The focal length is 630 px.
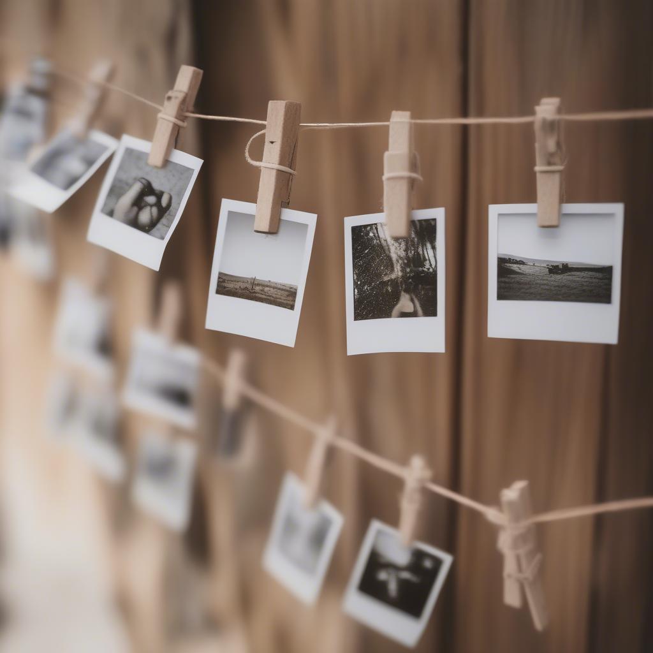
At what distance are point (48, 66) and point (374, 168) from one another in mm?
524

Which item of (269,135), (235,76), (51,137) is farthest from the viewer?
(51,137)

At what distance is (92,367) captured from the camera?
40.5 inches

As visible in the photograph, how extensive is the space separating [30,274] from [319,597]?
681mm

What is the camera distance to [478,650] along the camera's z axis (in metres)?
0.83

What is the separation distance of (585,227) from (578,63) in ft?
0.70

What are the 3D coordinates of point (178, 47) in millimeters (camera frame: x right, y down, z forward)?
(-198, -373, 846)

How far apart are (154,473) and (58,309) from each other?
0.31 meters

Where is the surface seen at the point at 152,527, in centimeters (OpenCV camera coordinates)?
(-29, 33, 105)

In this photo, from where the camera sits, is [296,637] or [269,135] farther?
[296,637]

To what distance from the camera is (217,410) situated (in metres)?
0.97

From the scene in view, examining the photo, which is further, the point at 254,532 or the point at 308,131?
the point at 254,532

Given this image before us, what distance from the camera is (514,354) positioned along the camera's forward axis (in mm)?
734

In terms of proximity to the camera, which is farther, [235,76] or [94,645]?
[94,645]

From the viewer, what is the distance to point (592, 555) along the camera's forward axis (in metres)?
0.76

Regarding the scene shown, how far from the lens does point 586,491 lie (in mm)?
739

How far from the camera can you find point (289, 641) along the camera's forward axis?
977mm

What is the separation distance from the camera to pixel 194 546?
3.36 ft

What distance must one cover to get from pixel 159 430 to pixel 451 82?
26.6 inches

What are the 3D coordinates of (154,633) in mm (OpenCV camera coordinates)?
(-289, 515, 1062)

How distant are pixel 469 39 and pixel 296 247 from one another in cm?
31

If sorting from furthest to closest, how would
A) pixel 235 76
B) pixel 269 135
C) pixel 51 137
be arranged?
pixel 51 137, pixel 235 76, pixel 269 135

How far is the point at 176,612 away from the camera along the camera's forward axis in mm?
1047
